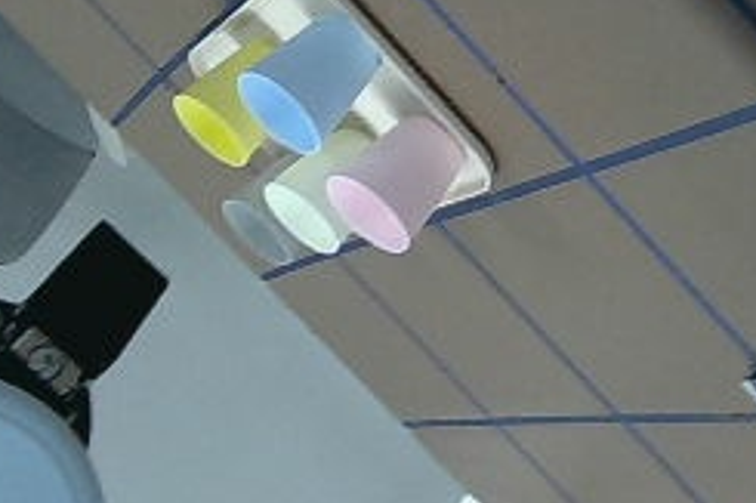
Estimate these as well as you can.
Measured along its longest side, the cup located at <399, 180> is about 9.7 centimeters.
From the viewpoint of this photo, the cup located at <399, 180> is 102.8 centimeters away.
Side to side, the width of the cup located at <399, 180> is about 6.5 centimeters.
